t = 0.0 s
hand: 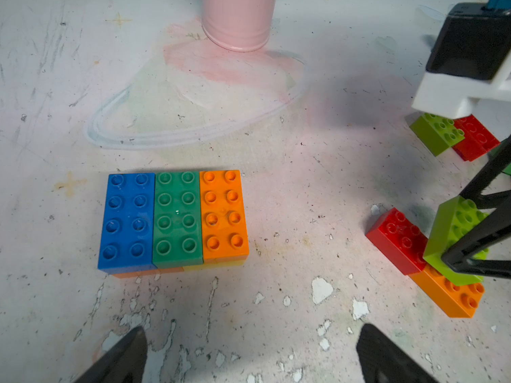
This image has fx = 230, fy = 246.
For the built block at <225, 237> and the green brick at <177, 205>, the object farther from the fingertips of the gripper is the green brick.
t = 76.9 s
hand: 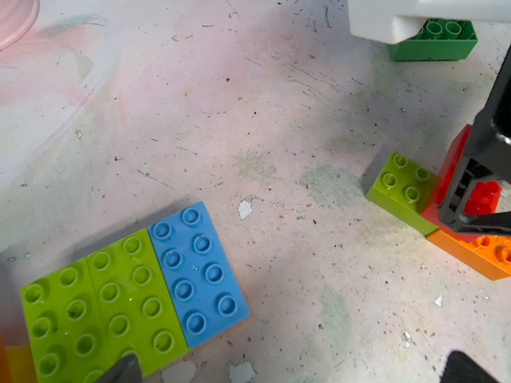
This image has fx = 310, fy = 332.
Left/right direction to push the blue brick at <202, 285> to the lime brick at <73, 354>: left.
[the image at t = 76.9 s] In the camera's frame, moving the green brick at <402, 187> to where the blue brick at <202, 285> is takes 11.6 cm left, 4.5 cm down and 4.3 cm back.
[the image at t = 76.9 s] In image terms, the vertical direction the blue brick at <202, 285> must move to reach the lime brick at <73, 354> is down.
